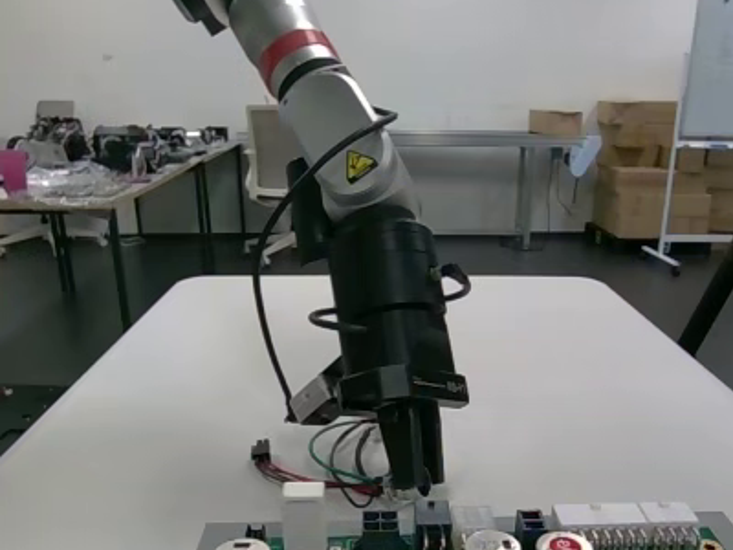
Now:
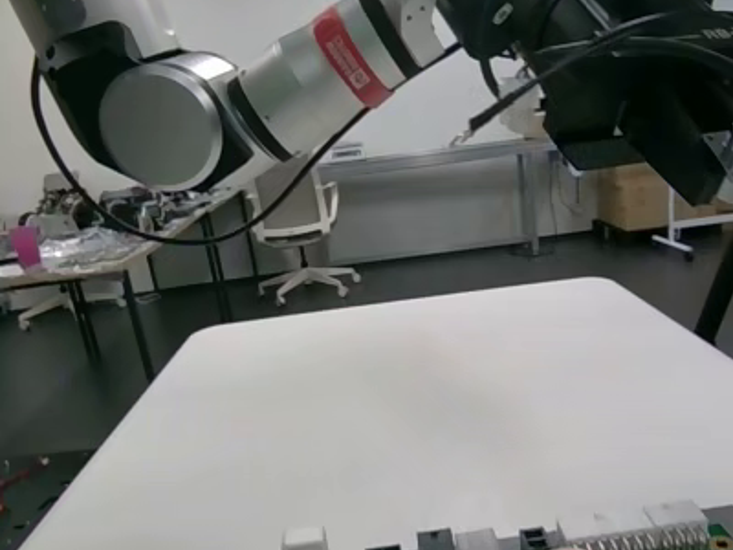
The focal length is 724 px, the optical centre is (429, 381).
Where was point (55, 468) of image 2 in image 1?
[18, 400]
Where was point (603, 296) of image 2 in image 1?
[596, 298]
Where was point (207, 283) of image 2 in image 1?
[194, 233]
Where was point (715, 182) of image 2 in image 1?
moved
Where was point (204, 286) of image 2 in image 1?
[190, 237]
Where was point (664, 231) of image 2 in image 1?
[654, 243]
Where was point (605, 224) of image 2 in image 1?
[598, 228]
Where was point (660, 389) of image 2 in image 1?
[642, 395]
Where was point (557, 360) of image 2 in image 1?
[544, 354]
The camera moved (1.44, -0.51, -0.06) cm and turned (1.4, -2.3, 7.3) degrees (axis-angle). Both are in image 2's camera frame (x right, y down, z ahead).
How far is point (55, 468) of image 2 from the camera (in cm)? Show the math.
Same point in image 1: (18, 400)
Lens distortion: small
With the camera's turn undone = (18, 400) rotated by (-1.4, 2.3, -7.3) degrees = (62, 466)
Shift in x = 62 - 55 = 7 px, too small to triangulate
Depth by eye ≈ 209.8 cm
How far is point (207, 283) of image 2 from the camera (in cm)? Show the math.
Same point in image 1: (194, 233)
Lens distortion: small
With the camera's turn undone = (194, 233) rotated by (-1.4, 2.3, -7.3) degrees = (211, 282)
Shift in x = 211 - 207 = 4 px, too small to triangulate
Depth by eye ≈ 521.9 cm
